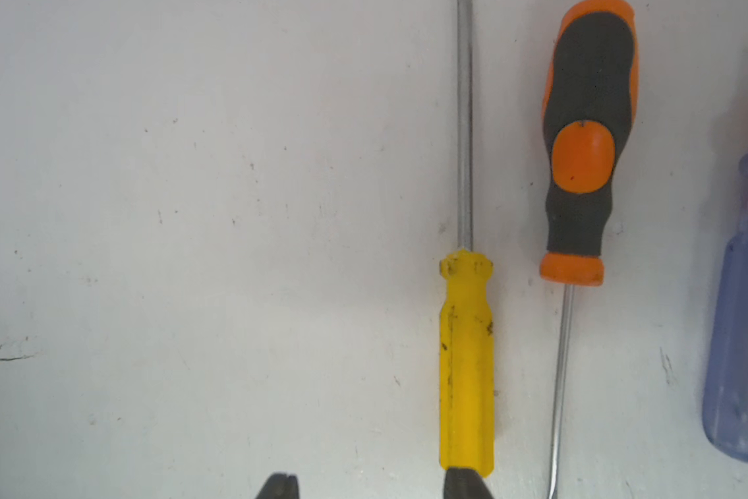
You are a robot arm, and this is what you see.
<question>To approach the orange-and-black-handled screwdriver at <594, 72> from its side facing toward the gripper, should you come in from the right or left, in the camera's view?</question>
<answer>left</answer>
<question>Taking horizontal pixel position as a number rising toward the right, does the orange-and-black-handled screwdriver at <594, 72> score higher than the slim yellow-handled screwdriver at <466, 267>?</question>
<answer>yes</answer>
